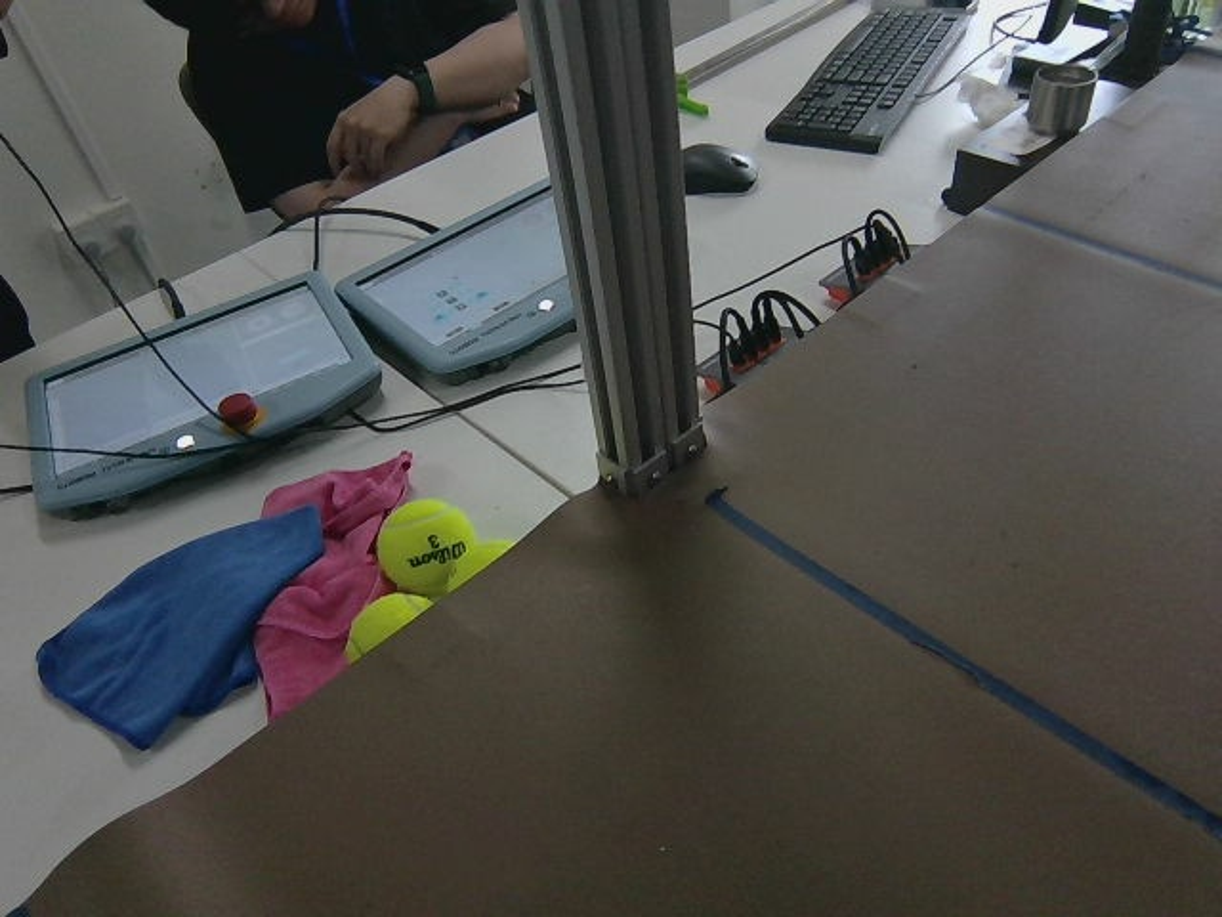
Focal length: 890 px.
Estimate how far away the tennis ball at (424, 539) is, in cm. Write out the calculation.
Actual size ≈ 6.2 cm
Edges: (396, 583), (447, 504)
Size in the image = sqrt((447 - 396)^2 + (583 - 504)^2) = 94 px
Distance from the camera = focal length * actual size / size in the image = 890 * 6.2 / 94 = 58.7 cm
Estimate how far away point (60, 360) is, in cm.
85.1
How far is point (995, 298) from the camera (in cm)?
63.5
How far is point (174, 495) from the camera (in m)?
0.71
